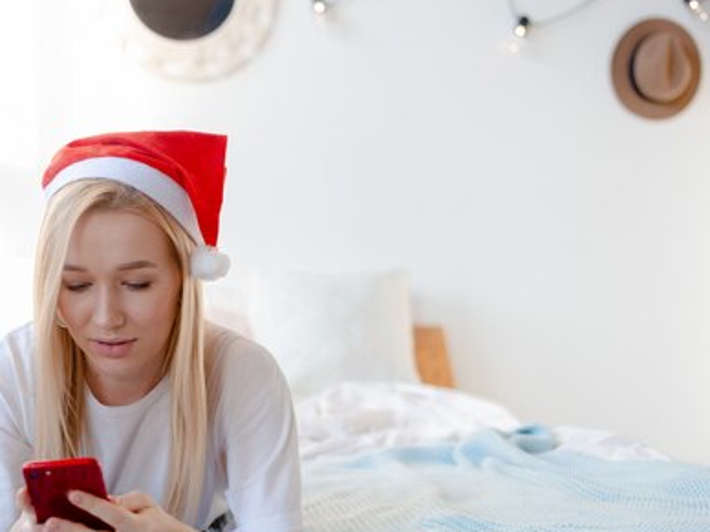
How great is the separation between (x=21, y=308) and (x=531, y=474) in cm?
145

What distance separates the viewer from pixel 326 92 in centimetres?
356

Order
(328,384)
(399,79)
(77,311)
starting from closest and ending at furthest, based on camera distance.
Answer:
(77,311) → (328,384) → (399,79)

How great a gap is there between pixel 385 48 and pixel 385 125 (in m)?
0.26

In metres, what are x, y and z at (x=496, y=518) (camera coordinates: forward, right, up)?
(1.54, 0.20, -0.37)

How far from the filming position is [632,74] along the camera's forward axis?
3789 mm

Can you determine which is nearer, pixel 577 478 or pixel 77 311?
pixel 77 311

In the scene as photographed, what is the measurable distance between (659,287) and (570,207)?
0.44 meters

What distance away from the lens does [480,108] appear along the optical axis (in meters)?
3.68

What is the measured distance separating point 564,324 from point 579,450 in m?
1.62

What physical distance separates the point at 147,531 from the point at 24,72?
263cm

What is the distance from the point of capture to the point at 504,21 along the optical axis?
369cm

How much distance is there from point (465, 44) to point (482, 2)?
0.16 metres

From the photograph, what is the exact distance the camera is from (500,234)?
3.69 meters

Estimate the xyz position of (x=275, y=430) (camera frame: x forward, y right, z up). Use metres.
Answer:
(1.31, -0.10, -0.21)

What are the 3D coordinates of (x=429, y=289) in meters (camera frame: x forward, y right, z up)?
(3.64, 0.25, -0.08)

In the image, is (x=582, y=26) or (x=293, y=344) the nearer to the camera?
(x=293, y=344)

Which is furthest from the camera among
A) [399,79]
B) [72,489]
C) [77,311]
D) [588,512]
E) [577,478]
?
[399,79]

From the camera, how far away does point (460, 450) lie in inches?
83.9

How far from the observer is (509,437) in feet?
7.41

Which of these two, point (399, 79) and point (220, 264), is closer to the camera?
point (220, 264)

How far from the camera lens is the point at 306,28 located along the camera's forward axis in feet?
11.6

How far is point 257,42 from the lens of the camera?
138 inches
